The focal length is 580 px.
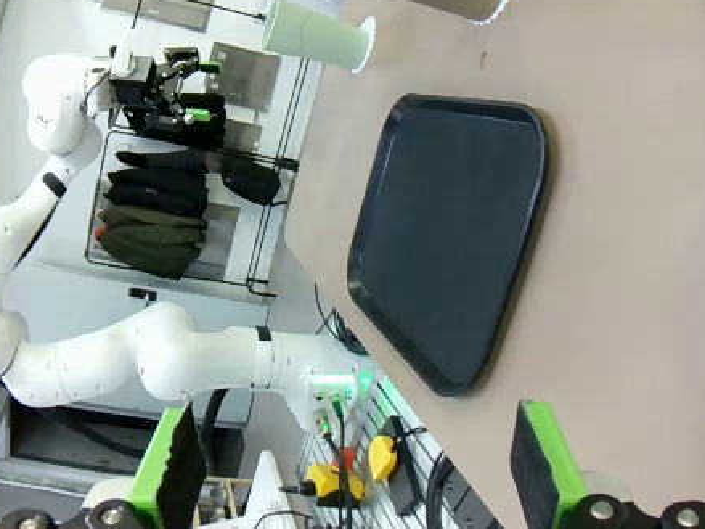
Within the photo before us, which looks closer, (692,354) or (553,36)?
(692,354)

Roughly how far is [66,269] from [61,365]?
3440 mm

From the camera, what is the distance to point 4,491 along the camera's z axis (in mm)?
2980

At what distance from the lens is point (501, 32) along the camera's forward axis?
52.9 cm

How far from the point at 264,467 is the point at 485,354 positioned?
98.9 centimetres

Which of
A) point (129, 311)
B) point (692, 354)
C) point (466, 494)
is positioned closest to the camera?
point (692, 354)

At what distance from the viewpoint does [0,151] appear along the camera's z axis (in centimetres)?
370.6

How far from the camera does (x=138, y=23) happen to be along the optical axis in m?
3.768

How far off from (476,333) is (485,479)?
0.413ft

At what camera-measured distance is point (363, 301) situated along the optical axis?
71.0 centimetres

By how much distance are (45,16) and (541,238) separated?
4.288 meters

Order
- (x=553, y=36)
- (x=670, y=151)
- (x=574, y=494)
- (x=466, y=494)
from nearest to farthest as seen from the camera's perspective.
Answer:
(x=574, y=494) → (x=670, y=151) → (x=553, y=36) → (x=466, y=494)

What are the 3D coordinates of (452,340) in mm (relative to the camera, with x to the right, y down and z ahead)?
(92, 70, 532)

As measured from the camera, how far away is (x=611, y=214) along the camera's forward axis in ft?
1.223

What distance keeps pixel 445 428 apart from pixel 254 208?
399.3 centimetres

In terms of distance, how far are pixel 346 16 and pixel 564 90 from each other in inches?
27.18

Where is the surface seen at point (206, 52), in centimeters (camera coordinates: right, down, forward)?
(-106.3, -154.7, 396.8)

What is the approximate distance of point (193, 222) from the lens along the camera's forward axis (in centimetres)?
401.5

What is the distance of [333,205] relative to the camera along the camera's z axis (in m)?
0.904

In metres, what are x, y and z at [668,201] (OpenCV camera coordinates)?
(0.197, -0.038, 0.324)

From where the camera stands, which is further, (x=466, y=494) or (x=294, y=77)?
(x=294, y=77)

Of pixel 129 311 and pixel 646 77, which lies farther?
pixel 129 311

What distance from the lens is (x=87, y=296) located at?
13.073ft
